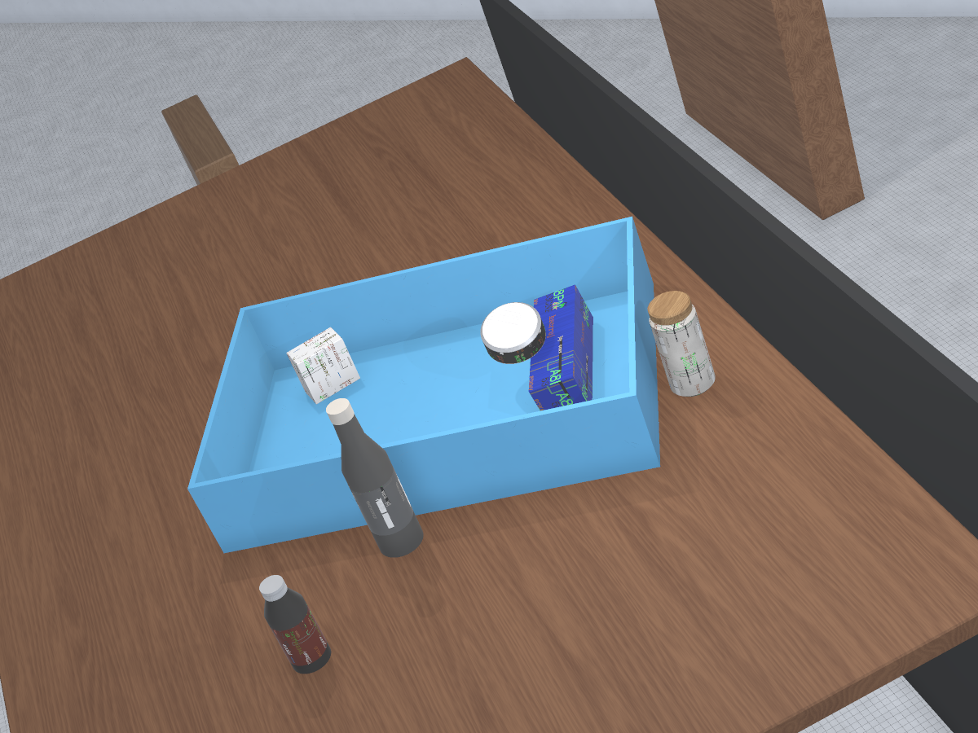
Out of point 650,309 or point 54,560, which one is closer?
point 650,309

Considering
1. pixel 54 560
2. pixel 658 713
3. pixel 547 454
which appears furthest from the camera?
pixel 54 560

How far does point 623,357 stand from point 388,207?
2.269 feet

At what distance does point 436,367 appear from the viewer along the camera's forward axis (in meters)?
2.42

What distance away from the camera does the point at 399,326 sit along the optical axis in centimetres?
248.8

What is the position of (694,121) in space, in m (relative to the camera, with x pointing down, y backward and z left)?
(-0.608, -4.161, -0.511)

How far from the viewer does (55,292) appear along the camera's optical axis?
2972mm

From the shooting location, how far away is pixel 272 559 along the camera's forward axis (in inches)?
86.84

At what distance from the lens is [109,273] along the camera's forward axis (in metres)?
2.97

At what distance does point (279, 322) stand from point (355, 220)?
0.40 meters

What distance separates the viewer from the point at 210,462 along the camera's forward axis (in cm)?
224.7

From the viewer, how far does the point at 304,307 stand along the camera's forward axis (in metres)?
2.48

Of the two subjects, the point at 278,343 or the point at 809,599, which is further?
the point at 278,343

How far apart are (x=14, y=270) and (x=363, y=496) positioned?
2.89m

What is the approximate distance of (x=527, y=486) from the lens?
2.14 meters

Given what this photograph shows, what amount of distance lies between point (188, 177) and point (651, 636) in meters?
3.20

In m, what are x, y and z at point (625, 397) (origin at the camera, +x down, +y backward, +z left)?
(0.038, -2.044, -0.166)

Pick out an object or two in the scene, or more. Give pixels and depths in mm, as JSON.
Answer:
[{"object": "box", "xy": [563, 351], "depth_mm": 2241}, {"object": "jar", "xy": [680, 344], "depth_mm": 2139}]
